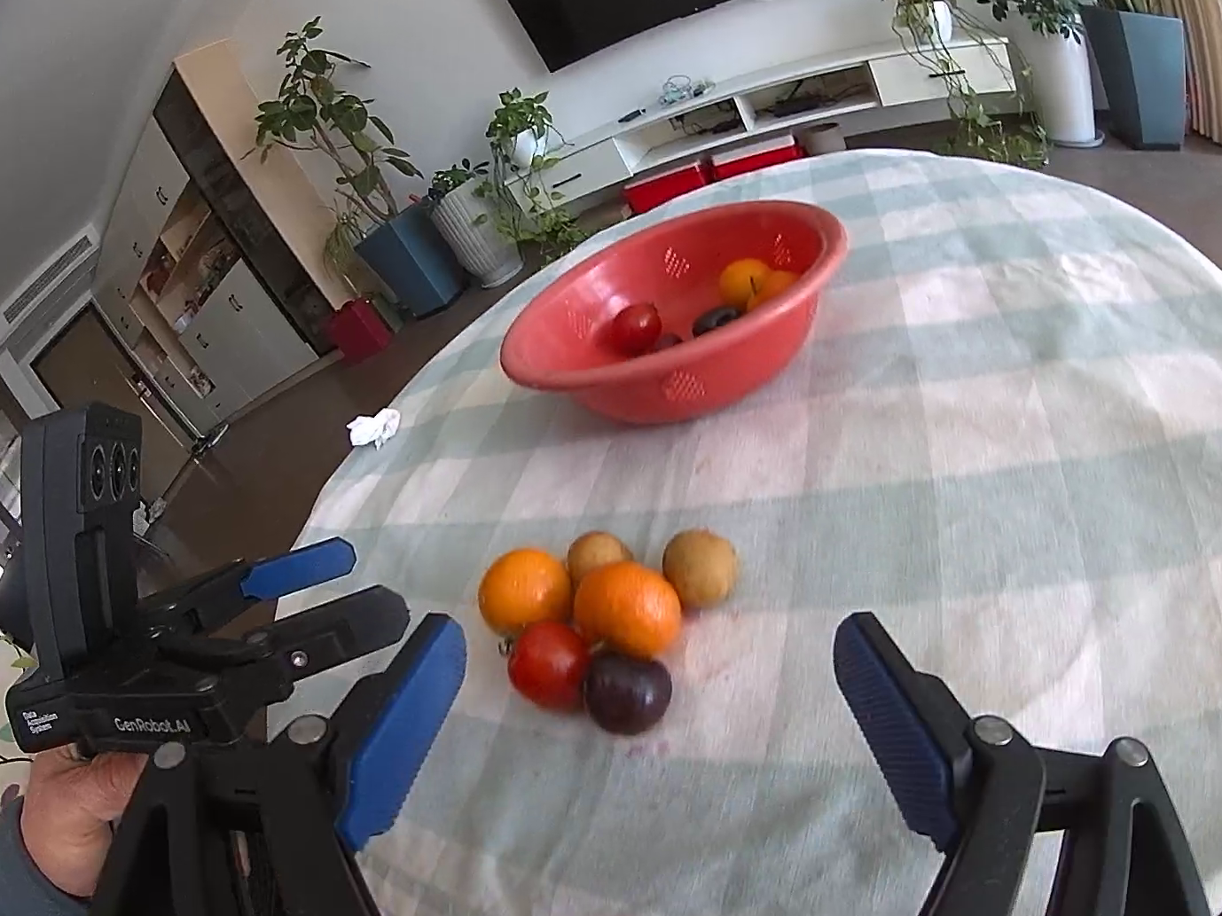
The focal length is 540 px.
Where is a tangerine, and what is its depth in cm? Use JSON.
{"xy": [628, 608], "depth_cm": 17.1}
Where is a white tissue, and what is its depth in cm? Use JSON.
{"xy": [367, 428], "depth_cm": 42.7}
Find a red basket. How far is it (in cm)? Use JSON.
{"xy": [554, 348], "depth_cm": 31.6}
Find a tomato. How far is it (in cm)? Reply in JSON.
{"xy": [549, 661], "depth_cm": 17.4}
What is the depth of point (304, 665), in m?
0.12
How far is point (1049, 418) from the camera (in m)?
0.17
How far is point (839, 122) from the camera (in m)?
1.77
